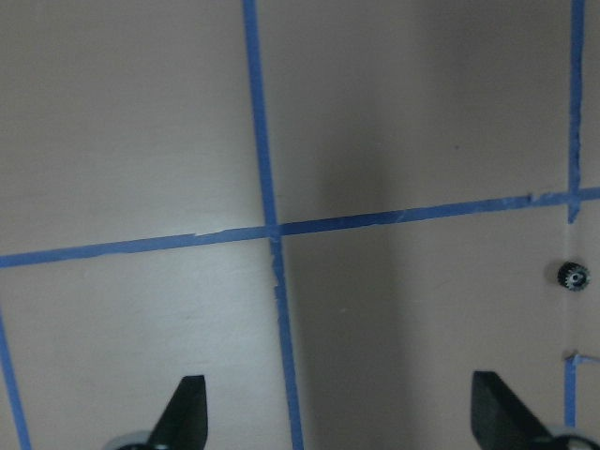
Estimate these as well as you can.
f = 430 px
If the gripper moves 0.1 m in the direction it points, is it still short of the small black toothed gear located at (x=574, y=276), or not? Yes
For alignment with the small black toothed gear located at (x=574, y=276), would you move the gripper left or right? Right
